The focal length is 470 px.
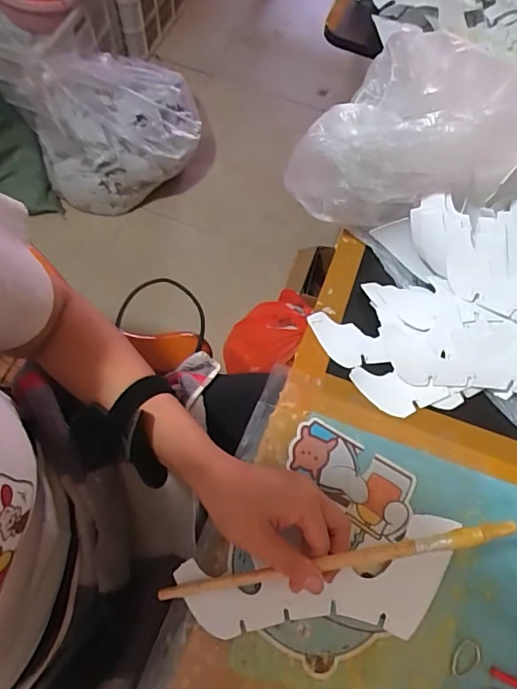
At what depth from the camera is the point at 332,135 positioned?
413 millimetres

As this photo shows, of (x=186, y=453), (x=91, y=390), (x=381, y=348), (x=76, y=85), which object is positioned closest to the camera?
(x=186, y=453)

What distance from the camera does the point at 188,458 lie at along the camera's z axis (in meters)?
0.36

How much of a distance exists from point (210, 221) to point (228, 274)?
0.17 metres

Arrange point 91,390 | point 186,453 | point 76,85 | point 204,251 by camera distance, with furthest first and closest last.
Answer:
1. point 204,251
2. point 76,85
3. point 91,390
4. point 186,453

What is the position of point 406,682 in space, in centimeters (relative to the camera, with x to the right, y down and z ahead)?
(11.5, 26.4, 36.4)

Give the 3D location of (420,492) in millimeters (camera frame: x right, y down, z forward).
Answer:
(143, 131, 415)

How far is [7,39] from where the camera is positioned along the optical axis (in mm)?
1290

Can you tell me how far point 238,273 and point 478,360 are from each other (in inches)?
42.45

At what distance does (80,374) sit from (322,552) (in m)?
0.24

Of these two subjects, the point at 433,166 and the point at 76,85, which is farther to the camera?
the point at 76,85

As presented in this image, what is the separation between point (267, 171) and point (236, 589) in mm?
1386

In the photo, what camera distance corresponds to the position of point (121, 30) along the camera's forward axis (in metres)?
1.46

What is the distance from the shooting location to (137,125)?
1229mm

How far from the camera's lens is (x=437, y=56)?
38.4 cm

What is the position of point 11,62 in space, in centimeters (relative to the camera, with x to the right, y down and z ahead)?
(-63.7, -72.8, 121.6)

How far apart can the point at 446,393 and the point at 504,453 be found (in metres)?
0.08

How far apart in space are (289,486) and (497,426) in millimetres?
227

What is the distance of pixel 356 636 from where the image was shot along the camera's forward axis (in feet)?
1.23

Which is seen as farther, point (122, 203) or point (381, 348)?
point (122, 203)

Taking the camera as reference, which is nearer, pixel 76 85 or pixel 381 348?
pixel 381 348

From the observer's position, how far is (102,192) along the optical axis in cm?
126.8

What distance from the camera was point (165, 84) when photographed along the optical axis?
1.33 m
